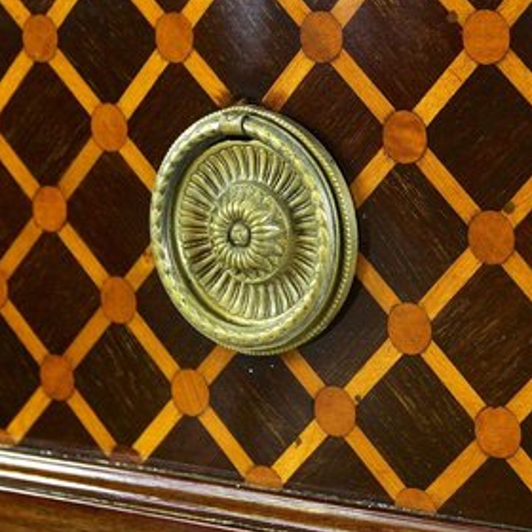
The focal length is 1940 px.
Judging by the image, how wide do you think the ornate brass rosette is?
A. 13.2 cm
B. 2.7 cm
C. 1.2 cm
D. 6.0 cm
D

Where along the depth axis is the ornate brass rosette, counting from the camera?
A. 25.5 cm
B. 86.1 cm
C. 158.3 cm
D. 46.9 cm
D

